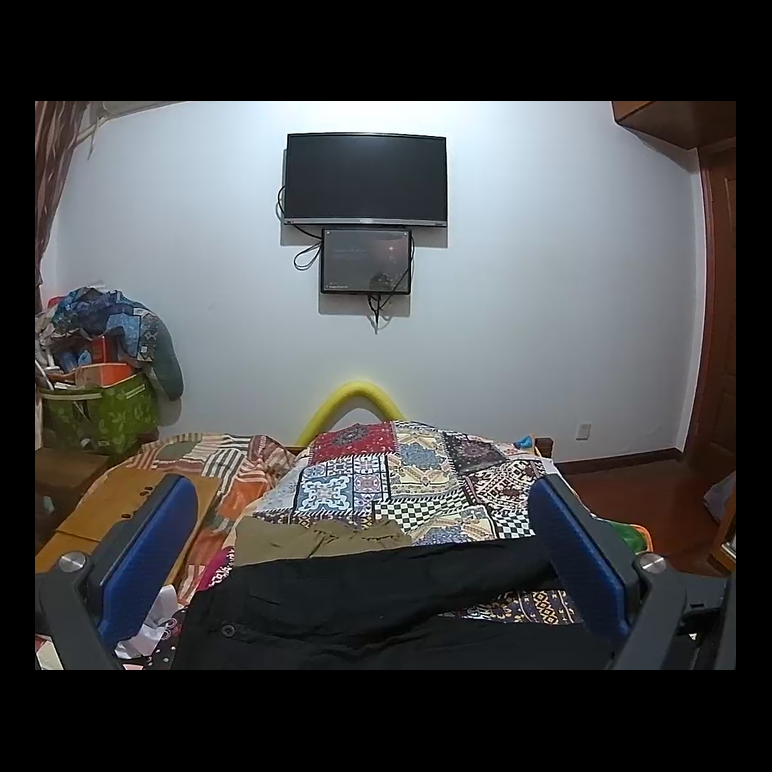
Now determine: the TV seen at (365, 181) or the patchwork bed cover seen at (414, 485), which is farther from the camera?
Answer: The TV.
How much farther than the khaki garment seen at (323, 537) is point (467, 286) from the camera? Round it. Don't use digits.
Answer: Four feet.
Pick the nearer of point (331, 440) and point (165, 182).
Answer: Point (331, 440).
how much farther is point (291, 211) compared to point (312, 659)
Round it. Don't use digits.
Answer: Four feet.
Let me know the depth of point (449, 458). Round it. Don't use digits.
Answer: Three feet.
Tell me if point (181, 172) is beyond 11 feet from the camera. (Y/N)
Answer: N.
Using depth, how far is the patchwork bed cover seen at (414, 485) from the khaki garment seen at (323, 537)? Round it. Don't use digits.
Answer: One foot.
